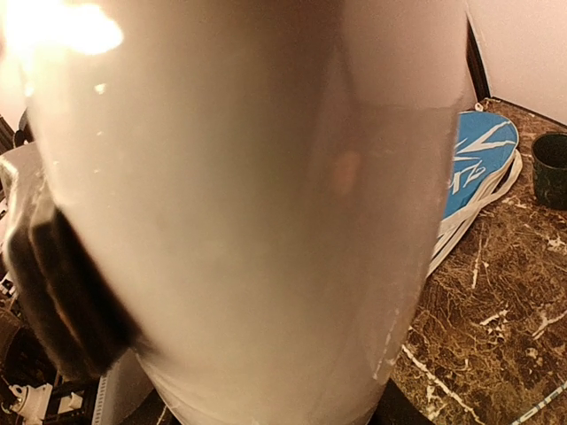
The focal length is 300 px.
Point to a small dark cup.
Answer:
(551, 168)

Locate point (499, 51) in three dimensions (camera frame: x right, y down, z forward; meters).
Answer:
(0.509, -0.366, 0.492)

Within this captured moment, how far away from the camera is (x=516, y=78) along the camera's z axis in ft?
1.608

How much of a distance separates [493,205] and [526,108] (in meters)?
0.346

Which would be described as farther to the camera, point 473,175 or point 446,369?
point 473,175

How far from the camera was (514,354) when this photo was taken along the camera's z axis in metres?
0.246

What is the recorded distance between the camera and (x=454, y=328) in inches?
12.53

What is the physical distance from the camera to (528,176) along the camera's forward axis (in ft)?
1.270

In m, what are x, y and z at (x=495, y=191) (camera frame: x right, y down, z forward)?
(0.362, -0.035, 0.408)

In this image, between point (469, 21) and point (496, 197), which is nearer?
point (496, 197)

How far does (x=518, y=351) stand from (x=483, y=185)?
0.879ft

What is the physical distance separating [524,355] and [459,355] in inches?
3.23

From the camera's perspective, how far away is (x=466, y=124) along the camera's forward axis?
54.1cm

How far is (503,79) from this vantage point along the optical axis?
0.535 metres

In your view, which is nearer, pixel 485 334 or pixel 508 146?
pixel 485 334

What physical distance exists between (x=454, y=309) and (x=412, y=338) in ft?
0.223

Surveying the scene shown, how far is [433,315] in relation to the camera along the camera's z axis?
34.8 cm

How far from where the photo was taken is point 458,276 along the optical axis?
0.363 meters
